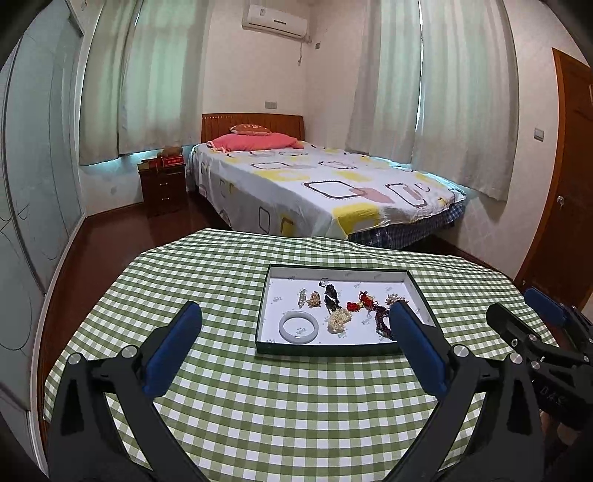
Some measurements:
> What's the z-distance of the surface at [480, 154] from the camera? Tell me briefly.
119cm, roughly.
> Length of the straight line joining the surface at [169, 209] and the surface at [114, 286]? Tell me briefly.
Around 179cm.
> how far between the surface at [480, 154] and the surface at [264, 349]
Answer in a sentence.
I get 184cm.
> camera to the surface at [264, 349] distance pls
Answer in a sentence.
It's 32cm away.
